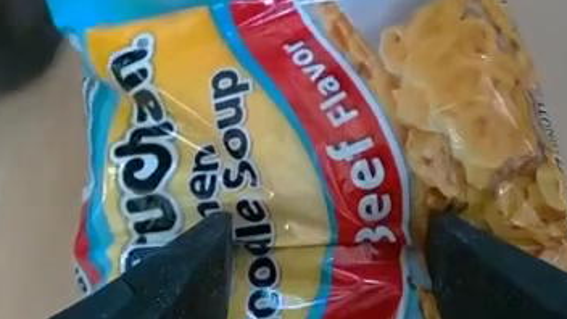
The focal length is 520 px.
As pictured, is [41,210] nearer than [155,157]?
No

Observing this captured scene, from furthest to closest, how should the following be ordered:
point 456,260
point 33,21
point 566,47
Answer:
point 33,21 > point 566,47 > point 456,260

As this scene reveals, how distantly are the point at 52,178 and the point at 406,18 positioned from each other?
110 millimetres

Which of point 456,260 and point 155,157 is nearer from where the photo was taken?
point 456,260

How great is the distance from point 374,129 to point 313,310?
1.58 inches

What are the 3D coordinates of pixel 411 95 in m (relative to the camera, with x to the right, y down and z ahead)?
(0.028, -0.014, 0.115)

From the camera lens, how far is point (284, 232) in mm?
111

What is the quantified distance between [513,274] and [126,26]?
0.104 meters

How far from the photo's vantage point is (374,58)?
0.118 m

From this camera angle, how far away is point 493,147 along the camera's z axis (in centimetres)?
10.9

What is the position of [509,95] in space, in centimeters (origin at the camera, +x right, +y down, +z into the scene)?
(4.9, -1.4, 11.3)

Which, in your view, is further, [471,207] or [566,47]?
[566,47]

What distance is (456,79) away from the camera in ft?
0.374

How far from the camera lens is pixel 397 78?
116 mm

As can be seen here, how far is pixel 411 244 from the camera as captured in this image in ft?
0.360

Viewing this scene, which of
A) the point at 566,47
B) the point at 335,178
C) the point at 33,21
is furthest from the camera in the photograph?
the point at 33,21

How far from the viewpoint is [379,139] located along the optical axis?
0.113 meters

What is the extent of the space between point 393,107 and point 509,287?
0.165 ft

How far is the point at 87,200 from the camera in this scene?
123mm

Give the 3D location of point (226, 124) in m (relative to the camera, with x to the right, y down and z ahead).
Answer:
(-0.013, -0.008, 0.117)

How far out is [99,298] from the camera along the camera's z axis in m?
0.069

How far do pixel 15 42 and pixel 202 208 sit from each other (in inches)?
3.71

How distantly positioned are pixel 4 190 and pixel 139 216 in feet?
0.217
